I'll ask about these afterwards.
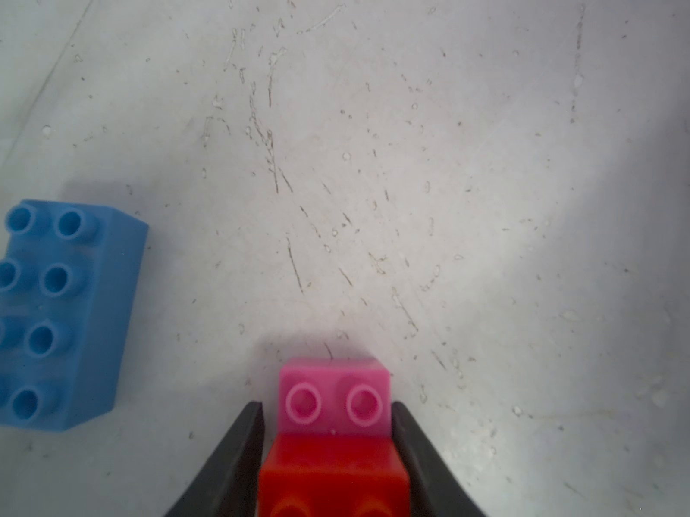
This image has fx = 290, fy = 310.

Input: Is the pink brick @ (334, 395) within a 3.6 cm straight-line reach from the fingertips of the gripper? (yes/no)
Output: Yes.
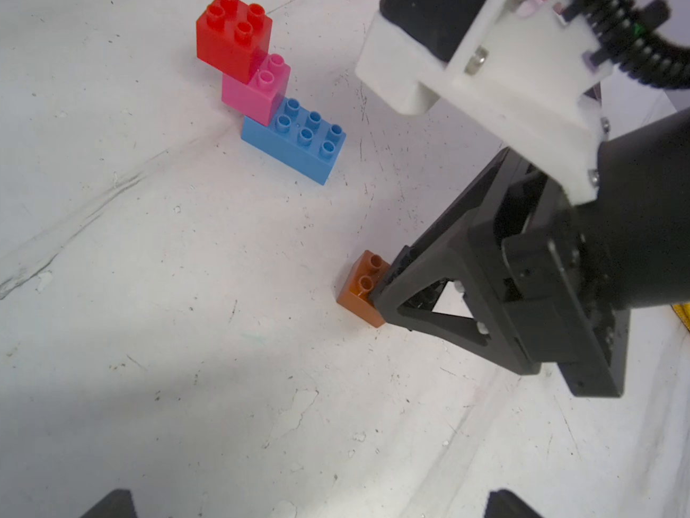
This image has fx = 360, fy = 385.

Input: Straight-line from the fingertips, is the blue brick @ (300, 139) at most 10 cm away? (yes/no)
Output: No.
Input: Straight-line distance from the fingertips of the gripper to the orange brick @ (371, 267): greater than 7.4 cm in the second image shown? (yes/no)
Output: Yes.
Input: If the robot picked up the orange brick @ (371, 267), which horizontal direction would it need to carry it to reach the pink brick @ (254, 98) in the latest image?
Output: Left.
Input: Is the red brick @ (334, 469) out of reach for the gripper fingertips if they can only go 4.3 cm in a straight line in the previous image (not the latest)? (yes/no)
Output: No.
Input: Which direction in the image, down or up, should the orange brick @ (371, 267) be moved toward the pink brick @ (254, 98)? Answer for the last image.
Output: Up.
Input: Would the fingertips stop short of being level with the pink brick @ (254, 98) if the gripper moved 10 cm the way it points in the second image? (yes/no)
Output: Yes.
